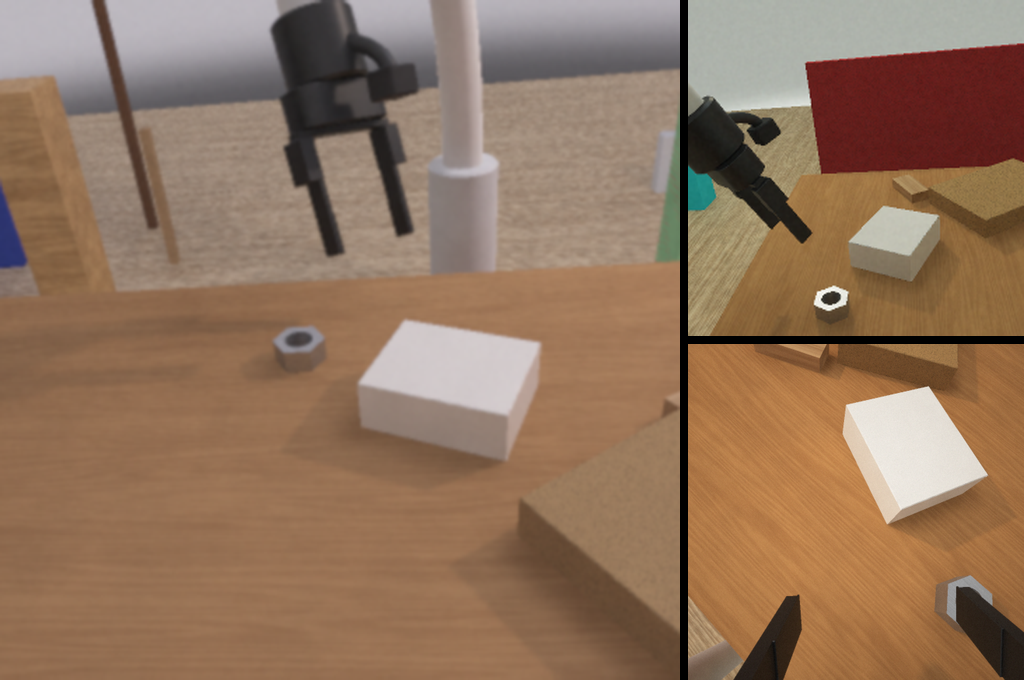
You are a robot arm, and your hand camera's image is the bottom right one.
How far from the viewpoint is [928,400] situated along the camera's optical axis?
0.214 metres

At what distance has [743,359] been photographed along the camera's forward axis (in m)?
0.252

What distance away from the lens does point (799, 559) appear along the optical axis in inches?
7.29

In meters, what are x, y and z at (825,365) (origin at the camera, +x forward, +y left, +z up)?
(0.267, 0.037, 0.179)

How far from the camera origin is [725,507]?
0.628 ft

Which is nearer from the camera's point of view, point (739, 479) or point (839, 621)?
point (839, 621)

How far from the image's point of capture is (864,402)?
0.202 meters

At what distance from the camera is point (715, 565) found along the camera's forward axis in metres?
0.175

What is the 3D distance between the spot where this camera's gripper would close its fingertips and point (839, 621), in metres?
0.079

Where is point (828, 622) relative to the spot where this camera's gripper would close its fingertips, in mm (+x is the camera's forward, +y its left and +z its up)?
(62, 33, -39)

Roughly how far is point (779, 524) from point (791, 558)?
0.031 m

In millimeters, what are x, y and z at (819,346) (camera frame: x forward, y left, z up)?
(251, 42, 190)

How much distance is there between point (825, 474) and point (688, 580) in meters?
0.142

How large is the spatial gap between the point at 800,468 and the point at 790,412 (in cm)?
7.1

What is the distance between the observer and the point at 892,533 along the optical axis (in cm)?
20.5

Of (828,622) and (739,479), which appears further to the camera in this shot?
(739,479)

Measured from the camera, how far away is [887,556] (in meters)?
0.197

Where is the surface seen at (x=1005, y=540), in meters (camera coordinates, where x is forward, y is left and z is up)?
(0.220, -0.152, -0.029)

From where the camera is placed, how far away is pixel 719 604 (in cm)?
16.6

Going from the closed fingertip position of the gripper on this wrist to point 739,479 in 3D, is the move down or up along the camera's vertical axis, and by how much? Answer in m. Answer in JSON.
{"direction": "up", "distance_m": 0.078}

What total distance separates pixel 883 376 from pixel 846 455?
130mm

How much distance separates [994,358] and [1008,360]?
24 mm

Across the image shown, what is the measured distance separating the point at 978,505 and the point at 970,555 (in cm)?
5.7
